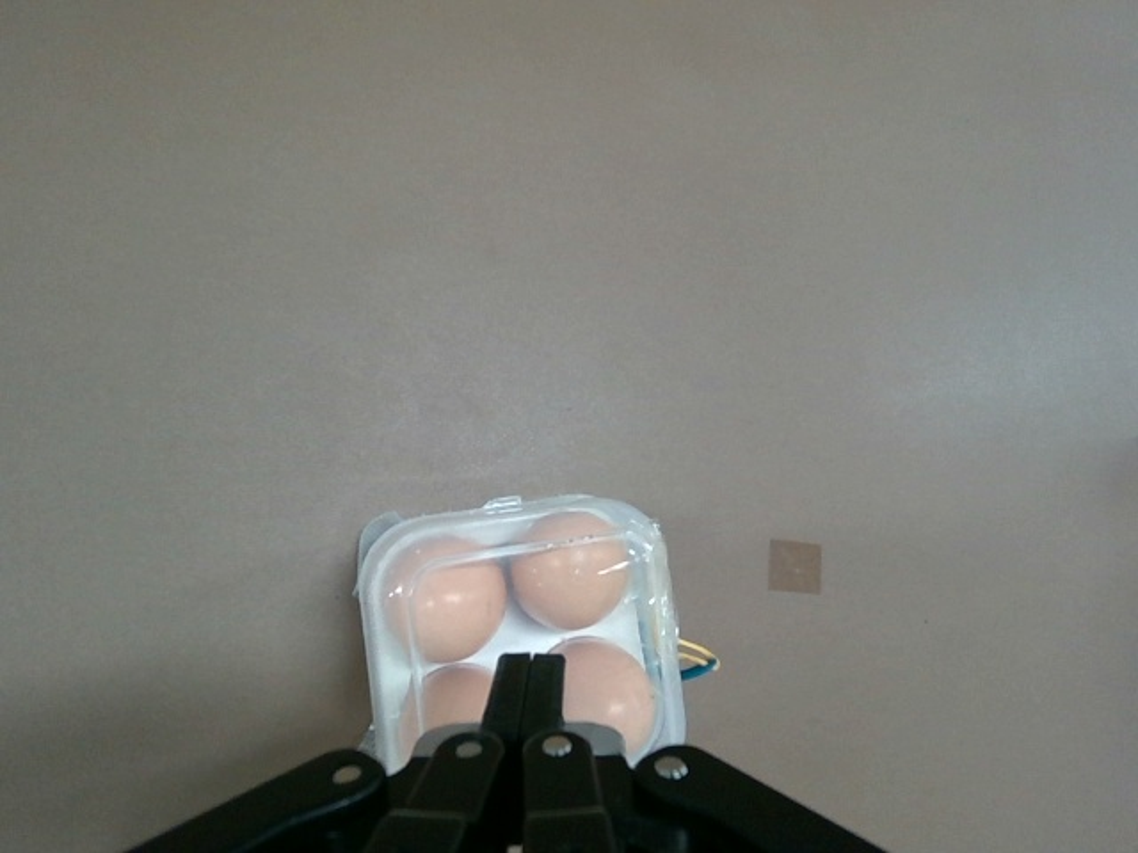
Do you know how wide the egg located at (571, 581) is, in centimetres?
3.8
